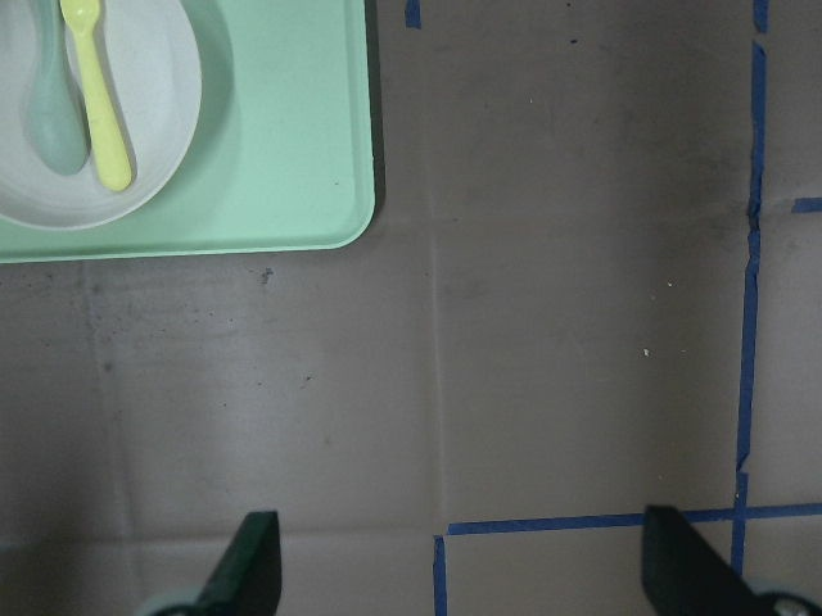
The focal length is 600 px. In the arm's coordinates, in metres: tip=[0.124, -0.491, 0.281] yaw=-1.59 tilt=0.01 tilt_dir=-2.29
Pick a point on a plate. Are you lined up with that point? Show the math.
Plate: at (147, 39)
Spot straight below the gripper: (431, 346)
Offset right in the image ≈ -0.187 m
Offset up in the image ≈ 0.217 m
Image right, in the arm's axes = (cos(yaw), sin(yaw)) = (cos(-1.59), sin(-1.59)) = (-0.019, -1.000)
Image up, in the arm's axes = (-sin(yaw), cos(yaw)) = (1.000, -0.019)
Move = offset right × image right + offset up × image up = -0.187 × (-0.019, -1.000) + 0.217 × (1.000, -0.019) = (0.221, 0.183) m
Goal = tip + move = (0.124, -0.491) + (0.221, 0.183) = (0.345, -0.308) m
Distance to move = √(0.221² + 0.183²) = 0.287 m
Lined up (within 0.02 m)? 0.287 ≥ 0.02, so no
